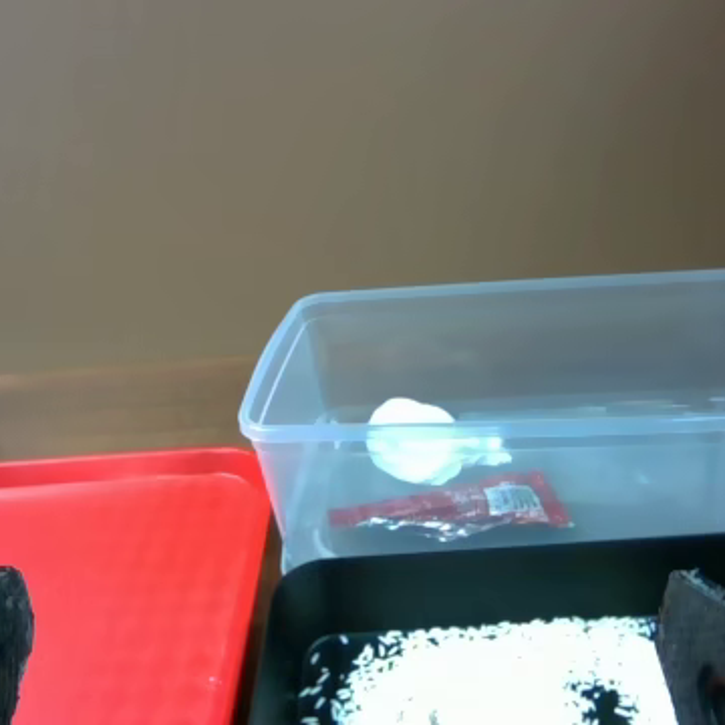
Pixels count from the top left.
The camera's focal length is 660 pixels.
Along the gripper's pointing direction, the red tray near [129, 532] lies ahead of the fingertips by 25 cm.
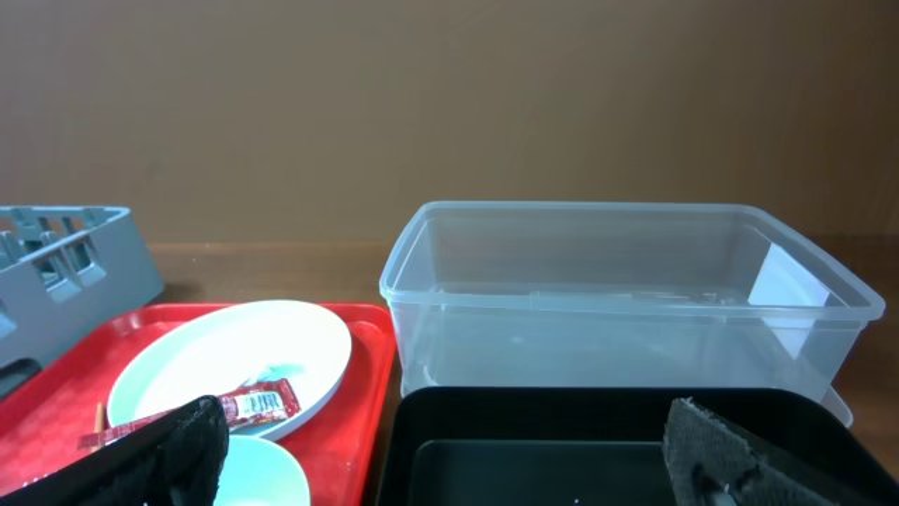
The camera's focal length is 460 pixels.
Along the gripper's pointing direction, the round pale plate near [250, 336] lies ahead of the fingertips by 28 cm.
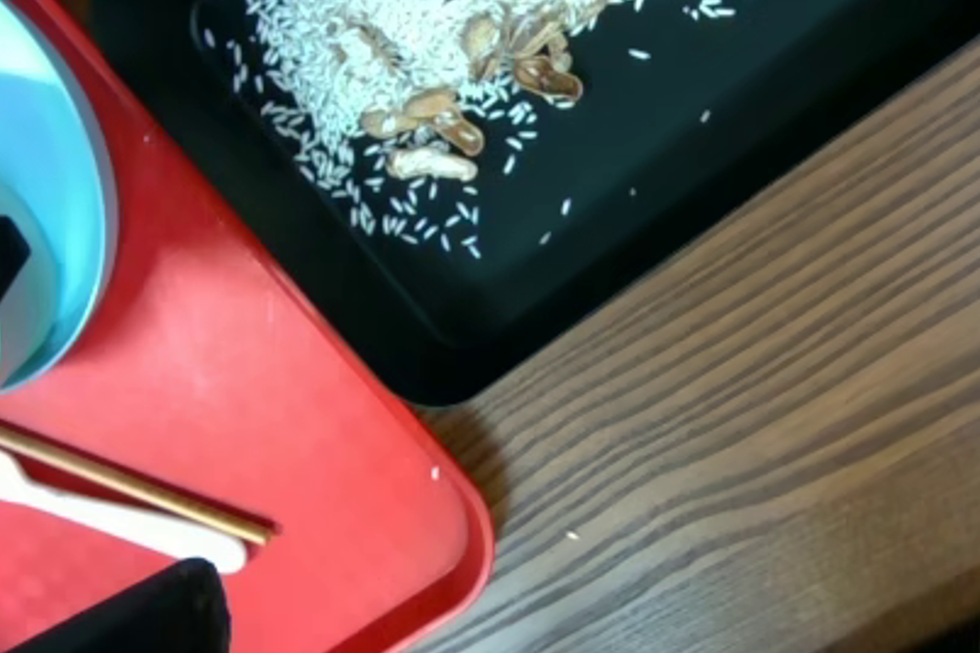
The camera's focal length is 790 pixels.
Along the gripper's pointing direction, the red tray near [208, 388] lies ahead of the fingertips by 22 cm.
